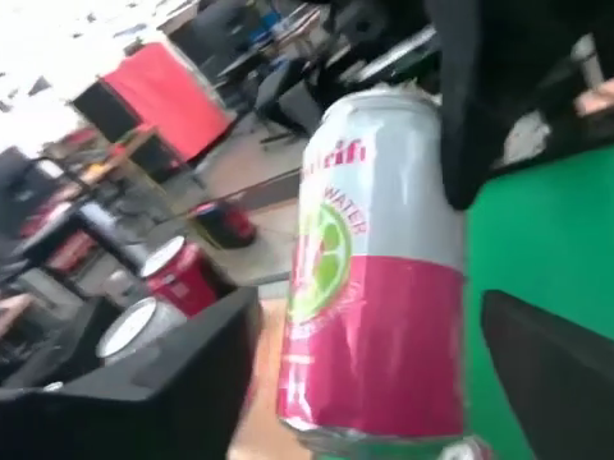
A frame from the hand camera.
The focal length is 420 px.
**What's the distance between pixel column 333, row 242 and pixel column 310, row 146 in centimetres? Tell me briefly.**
Looks like 4.4 centimeters.

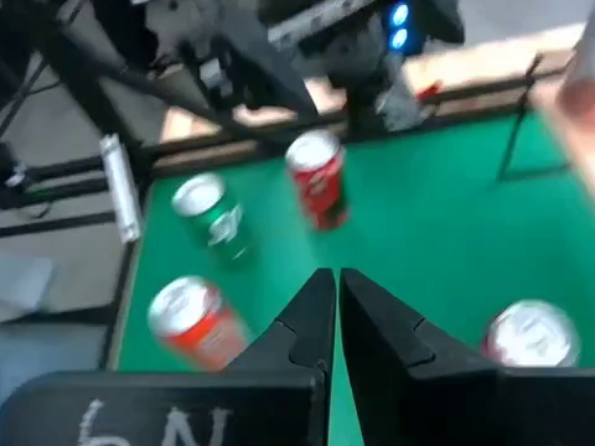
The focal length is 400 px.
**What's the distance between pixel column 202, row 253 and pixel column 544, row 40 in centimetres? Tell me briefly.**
Looks like 65.8 centimeters.

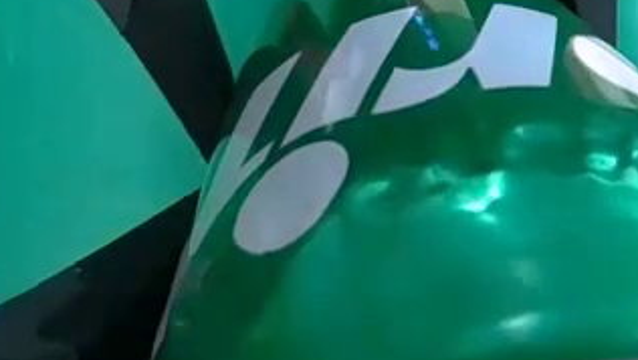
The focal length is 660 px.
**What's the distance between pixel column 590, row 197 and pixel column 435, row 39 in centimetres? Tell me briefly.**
Looks like 2.6 centimeters.

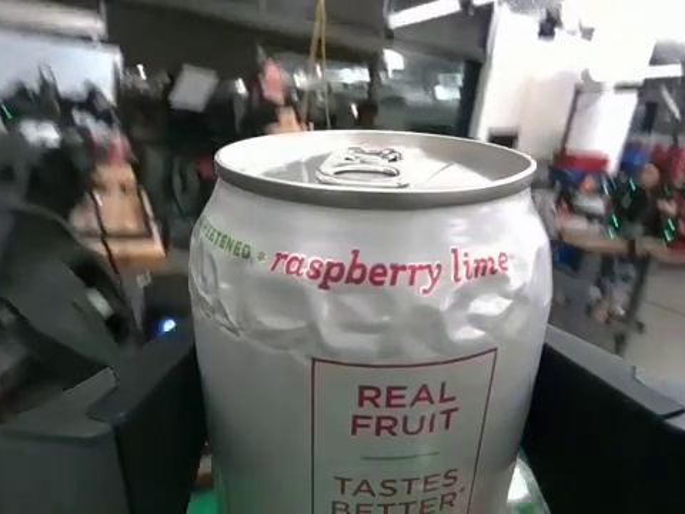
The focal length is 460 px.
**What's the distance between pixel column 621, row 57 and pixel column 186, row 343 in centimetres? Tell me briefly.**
Looks like 568.2 centimeters.

